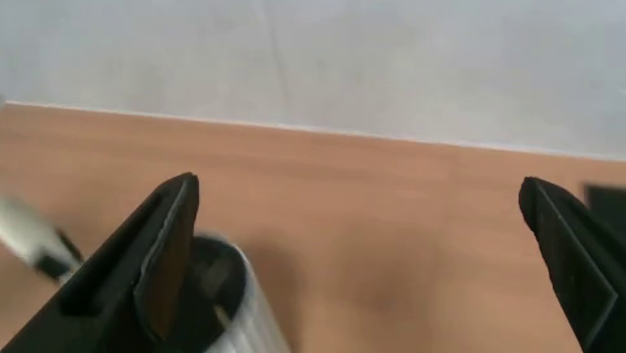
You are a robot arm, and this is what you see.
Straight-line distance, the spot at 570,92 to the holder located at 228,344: 614mm.
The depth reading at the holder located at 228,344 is 292mm.
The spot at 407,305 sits 513mm from the camera.
